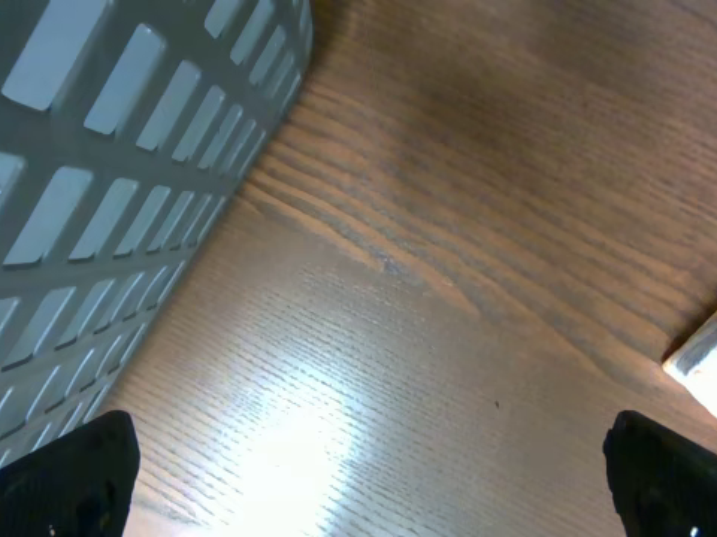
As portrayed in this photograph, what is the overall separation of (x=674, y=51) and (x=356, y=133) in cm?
17.7

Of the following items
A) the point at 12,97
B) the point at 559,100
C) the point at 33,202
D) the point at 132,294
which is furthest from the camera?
the point at 559,100

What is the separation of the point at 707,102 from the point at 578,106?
0.222ft

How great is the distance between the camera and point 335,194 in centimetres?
27.6

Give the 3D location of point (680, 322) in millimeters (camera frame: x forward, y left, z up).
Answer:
(259, -175, -30)

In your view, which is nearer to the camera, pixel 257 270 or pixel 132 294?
pixel 132 294

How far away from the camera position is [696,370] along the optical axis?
0.234m

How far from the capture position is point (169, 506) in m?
0.289

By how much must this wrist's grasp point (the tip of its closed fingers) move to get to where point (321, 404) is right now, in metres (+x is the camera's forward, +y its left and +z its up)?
(0.184, 0.022, -0.045)

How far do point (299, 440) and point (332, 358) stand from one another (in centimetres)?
5.2

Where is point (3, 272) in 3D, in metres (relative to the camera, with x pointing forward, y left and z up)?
(0.124, 0.091, -0.001)

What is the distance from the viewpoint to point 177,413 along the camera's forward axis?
0.943 ft

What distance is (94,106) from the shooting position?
0.118 metres

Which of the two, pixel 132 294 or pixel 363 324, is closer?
pixel 132 294

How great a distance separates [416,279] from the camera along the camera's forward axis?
0.893 feet

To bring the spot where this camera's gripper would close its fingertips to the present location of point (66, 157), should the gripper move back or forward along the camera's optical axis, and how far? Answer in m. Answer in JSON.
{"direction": "forward", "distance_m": 0.025}

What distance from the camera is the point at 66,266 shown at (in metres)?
0.152

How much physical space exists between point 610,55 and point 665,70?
3.0 cm

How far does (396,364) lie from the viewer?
0.274 metres

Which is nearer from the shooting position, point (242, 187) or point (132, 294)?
point (132, 294)

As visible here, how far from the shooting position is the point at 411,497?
0.275m

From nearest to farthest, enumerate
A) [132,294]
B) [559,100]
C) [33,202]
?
[33,202] < [132,294] < [559,100]

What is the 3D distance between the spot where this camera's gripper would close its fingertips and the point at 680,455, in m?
0.054

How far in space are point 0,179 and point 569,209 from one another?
9.85 inches

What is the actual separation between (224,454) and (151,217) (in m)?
0.161

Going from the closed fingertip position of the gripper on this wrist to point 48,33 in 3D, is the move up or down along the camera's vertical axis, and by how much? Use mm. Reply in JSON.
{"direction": "up", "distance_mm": 79}

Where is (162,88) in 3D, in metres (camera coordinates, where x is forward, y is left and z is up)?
(0.141, 0.057, 0.052)
